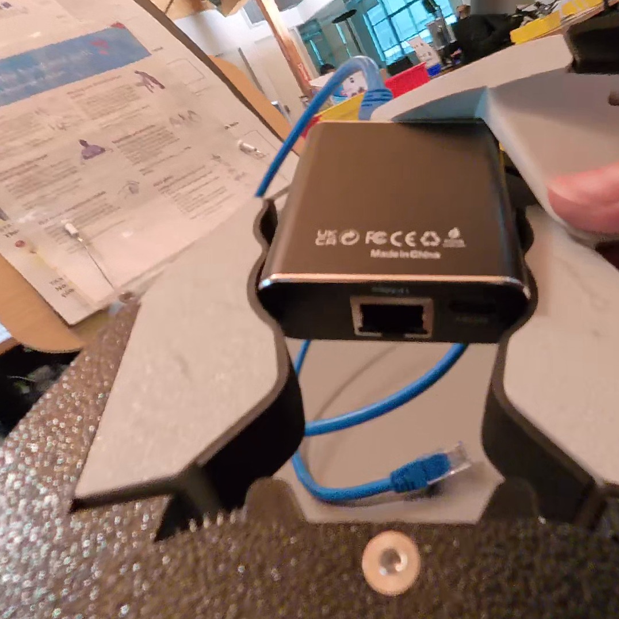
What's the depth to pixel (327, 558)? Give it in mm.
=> 54 mm or so.
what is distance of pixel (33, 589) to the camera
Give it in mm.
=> I'd say 62 mm.
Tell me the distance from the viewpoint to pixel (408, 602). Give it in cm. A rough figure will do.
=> It's about 5 cm away.
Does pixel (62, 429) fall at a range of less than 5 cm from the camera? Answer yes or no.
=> No.
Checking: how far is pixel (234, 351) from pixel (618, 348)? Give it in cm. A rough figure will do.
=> My estimate is 7 cm.
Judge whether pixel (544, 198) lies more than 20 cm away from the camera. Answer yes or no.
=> No.
